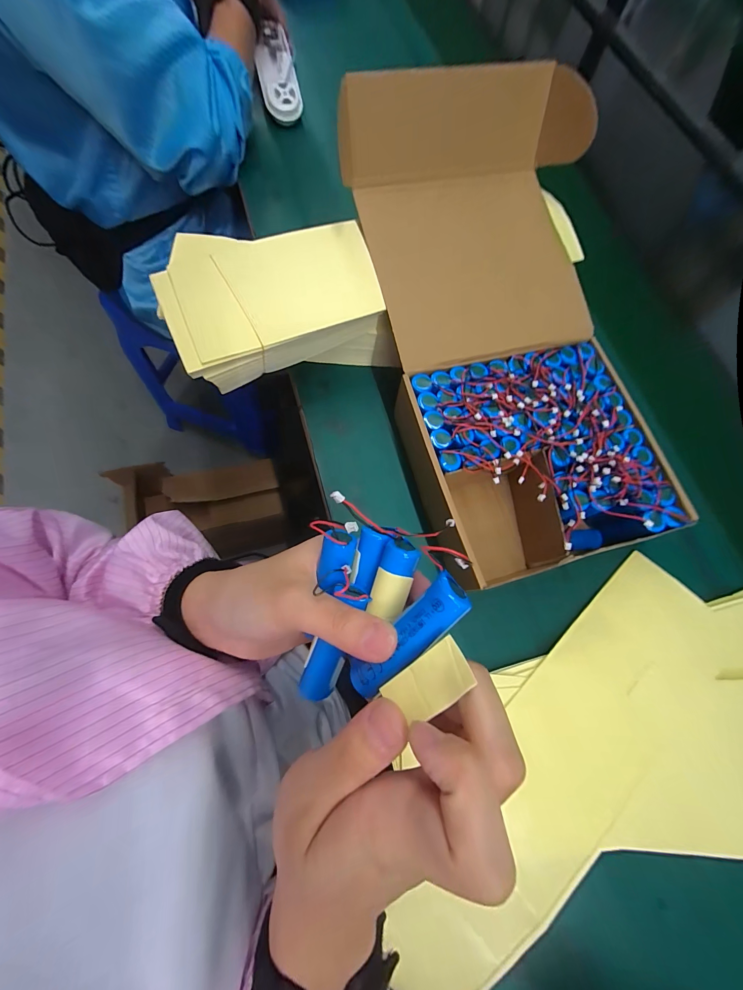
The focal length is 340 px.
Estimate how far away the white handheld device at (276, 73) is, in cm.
48.8
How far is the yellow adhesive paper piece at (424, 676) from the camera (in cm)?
13.5
